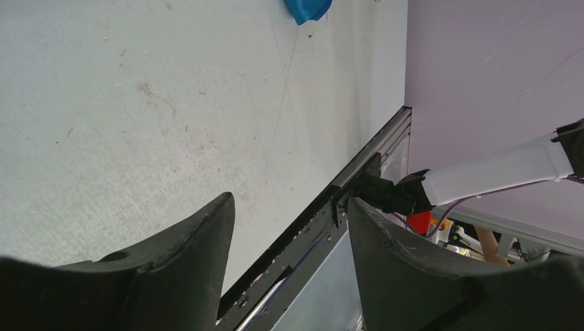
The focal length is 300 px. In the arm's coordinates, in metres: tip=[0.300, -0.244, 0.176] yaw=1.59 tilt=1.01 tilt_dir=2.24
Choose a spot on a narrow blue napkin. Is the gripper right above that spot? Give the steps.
Narrow blue napkin: at (307, 14)
Spot straight below the gripper: (134, 148)
Error right in the picture ≈ 0.208 m
Error up in the picture ≈ 0.119 m
Picture right, in the arm's axes = (cos(yaw), sin(yaw)) = (cos(1.59), sin(1.59)) = (-0.019, 1.000)
Picture up, in the arm's axes = (-sin(yaw), cos(yaw)) = (-1.000, -0.019)
Move = error right × picture right + error up × picture up = 0.208 × (-0.019, 1.000) + 0.119 × (-1.000, -0.019) = (-0.123, 0.206) m
Target = tip + move = (0.300, -0.244) + (-0.123, 0.206) = (0.177, -0.038) m
Length of the move = √((-0.123)² + 0.206²) = 0.240 m
Lined up (within 0.02 m)? 0.240 ≥ 0.02, so no
